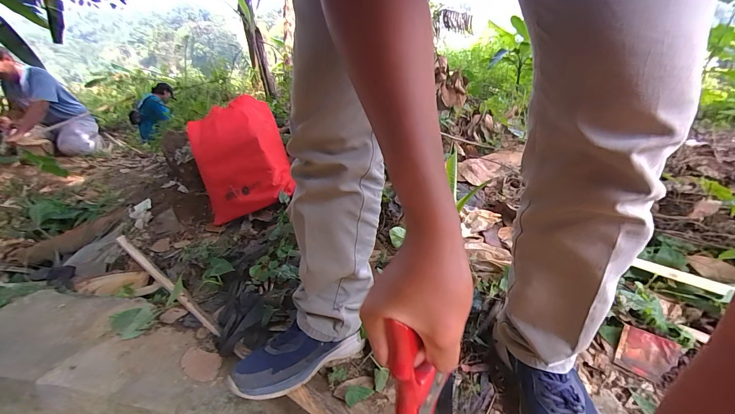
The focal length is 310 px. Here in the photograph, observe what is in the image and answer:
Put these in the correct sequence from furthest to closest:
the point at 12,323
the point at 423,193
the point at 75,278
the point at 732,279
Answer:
the point at 75,278, the point at 12,323, the point at 732,279, the point at 423,193

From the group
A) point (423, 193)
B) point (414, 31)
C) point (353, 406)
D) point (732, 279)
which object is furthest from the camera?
point (732, 279)

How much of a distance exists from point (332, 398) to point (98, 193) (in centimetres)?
198.6

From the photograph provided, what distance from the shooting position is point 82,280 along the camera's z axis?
122.0 cm

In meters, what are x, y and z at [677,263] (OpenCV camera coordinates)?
(0.760, 0.137, 0.759)

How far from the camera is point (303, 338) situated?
578 millimetres

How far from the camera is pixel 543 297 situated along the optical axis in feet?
1.465

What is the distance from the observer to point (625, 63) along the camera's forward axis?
0.282 meters

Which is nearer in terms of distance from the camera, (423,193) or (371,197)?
(423,193)

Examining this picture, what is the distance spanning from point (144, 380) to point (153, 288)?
51.7 centimetres

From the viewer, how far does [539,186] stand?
0.391 meters

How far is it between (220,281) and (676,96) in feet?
3.149

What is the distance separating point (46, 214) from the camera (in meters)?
1.603

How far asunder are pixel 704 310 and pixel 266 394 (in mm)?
906

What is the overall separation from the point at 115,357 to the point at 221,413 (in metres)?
0.329

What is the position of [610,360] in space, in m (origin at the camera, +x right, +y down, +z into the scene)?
(0.465, 0.294, 0.593)

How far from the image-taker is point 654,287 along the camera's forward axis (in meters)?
0.731

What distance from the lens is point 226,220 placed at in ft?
4.217

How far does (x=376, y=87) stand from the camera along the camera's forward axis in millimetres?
267

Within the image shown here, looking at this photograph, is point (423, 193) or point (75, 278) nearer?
point (423, 193)

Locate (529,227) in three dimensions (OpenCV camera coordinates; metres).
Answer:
(0.223, 0.028, 0.425)

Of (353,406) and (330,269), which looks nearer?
(330,269)

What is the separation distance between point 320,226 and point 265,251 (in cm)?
56.0
